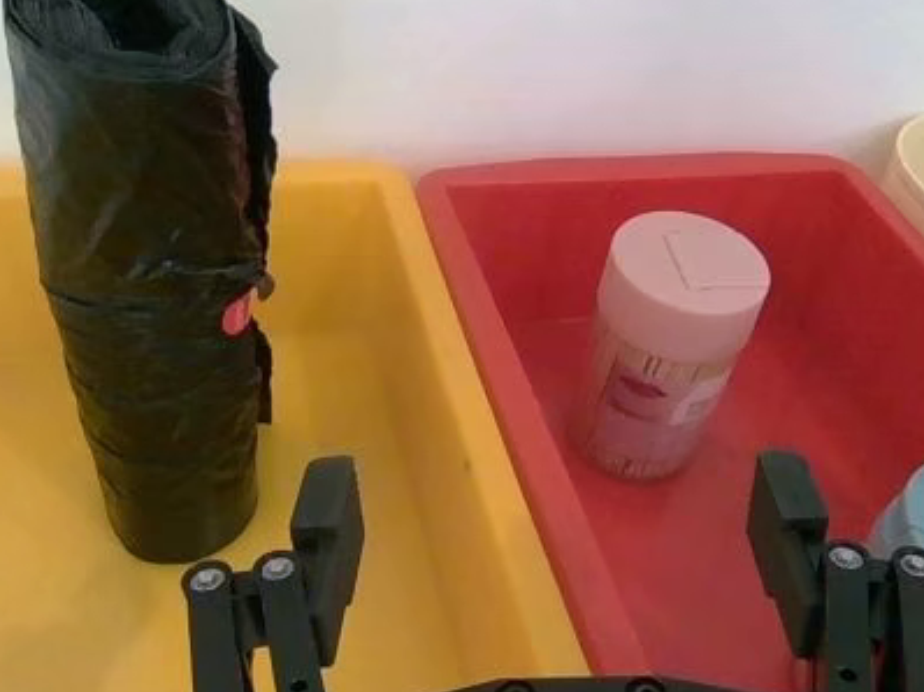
Q: How far would I have to move to get from the garbage bag at (142, 73) to the pink-lidded jar at (683, 286) in a straight line? Give it in inches. A rough figure will do.
A: 7 inches
Q: For this image, determine the depth of the garbage bag at (142, 73). Give it in inches. A rough figure will do.
A: 7 inches
Q: will need to grip the pink-lidded jar, how wide is it
Give it in inches. A rough figure will do.
A: 2 inches
